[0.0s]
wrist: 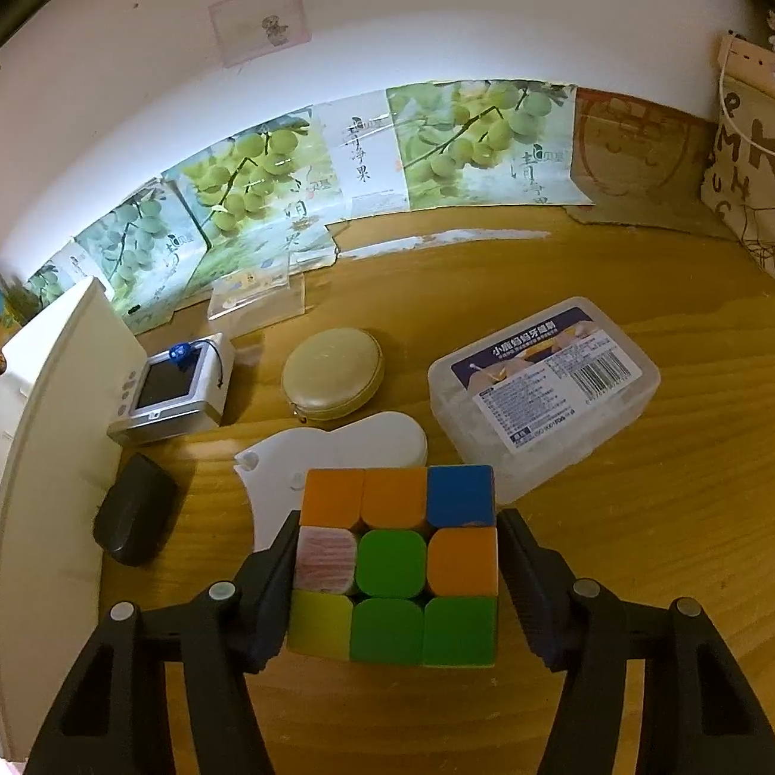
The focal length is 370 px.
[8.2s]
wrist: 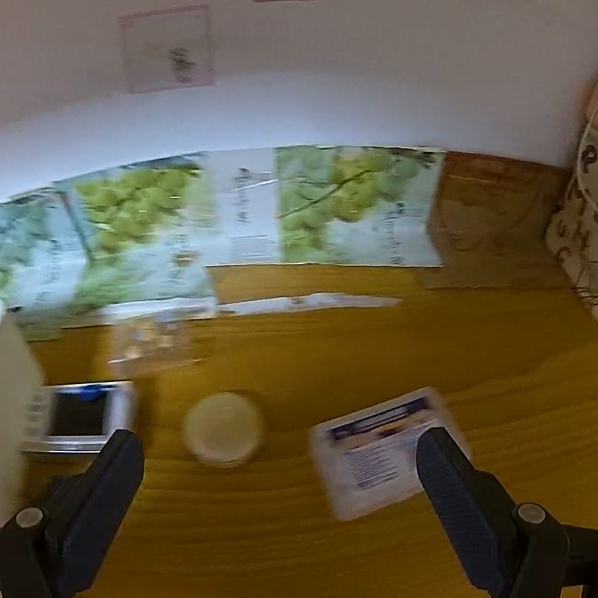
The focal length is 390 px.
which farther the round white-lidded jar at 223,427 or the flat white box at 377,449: round white-lidded jar
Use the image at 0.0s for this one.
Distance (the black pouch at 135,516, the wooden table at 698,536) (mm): 270
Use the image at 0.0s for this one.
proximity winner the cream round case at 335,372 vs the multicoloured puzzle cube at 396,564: multicoloured puzzle cube
